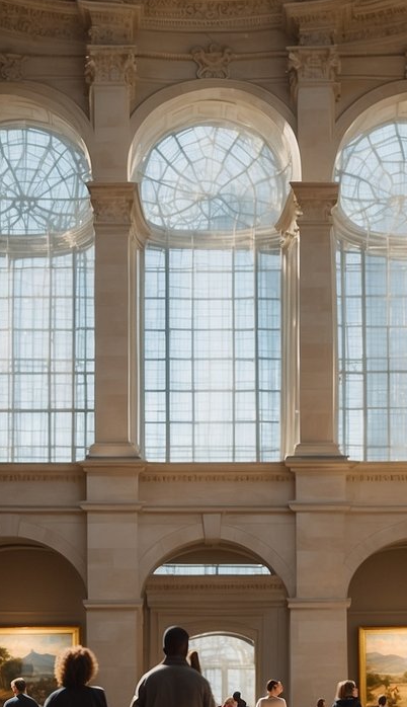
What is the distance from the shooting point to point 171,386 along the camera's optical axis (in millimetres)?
37039

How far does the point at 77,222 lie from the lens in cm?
3757

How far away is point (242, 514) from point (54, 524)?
4378mm

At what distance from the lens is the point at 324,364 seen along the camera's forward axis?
112ft

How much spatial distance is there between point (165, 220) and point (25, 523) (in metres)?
9.09

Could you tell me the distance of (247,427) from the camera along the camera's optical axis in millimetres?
36763

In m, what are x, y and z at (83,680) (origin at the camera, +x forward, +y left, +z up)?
(10.08, 0.84, -2.29)

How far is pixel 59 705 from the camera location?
32.5 ft

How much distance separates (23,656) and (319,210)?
44.7 ft

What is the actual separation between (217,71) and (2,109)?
5.51 m

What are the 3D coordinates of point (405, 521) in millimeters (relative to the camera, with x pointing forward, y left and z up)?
(33776, -4716, -3910)

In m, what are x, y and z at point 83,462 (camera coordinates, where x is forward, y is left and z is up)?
(33.29, 2.75, -2.50)

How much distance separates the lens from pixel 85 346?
36.6 meters

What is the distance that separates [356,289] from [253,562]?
8364mm

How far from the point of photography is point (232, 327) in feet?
122

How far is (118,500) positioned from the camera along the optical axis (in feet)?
109

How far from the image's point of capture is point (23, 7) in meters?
36.3

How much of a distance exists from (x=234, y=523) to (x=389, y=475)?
3.78 m
